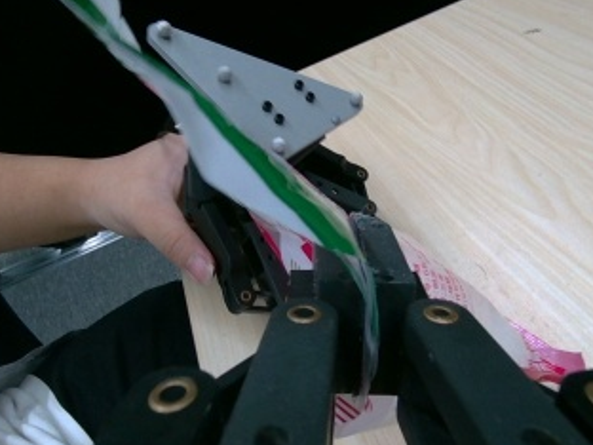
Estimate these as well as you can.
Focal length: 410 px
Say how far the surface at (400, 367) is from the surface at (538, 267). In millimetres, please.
196 mm.
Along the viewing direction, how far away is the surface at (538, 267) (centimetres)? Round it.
23 cm.
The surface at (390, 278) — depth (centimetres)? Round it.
8 cm.
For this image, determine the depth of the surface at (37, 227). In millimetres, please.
279 mm.
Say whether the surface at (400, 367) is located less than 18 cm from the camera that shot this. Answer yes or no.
Yes.
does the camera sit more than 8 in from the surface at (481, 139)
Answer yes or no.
Yes.
